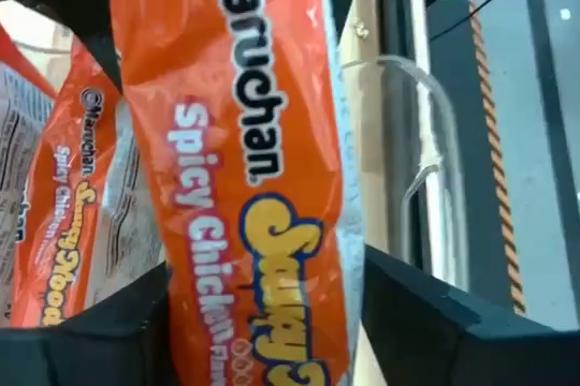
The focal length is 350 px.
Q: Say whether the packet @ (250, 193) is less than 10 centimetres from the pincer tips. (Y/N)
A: Y
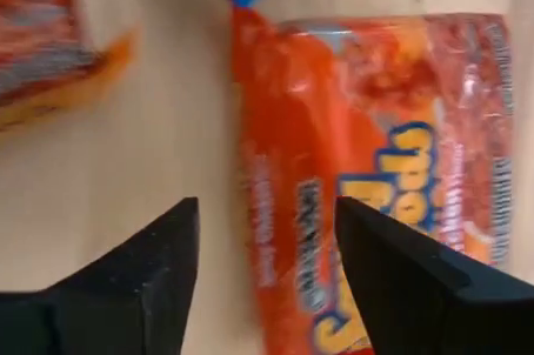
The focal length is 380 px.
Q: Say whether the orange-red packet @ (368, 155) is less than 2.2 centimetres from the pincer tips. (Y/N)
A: N
